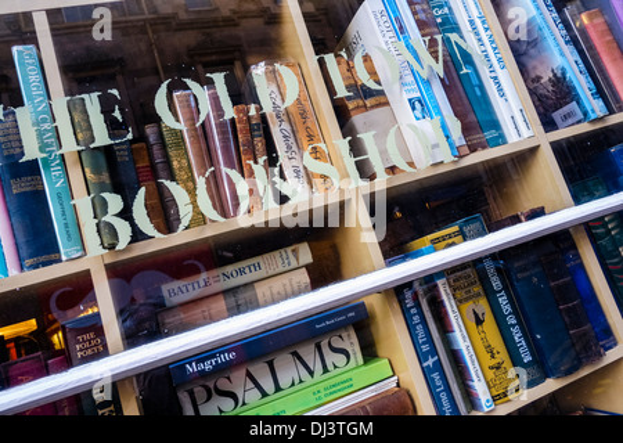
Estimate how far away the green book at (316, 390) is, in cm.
70.6
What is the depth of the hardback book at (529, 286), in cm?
75.7
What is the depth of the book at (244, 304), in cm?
71.9
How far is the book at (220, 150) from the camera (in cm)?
71.7
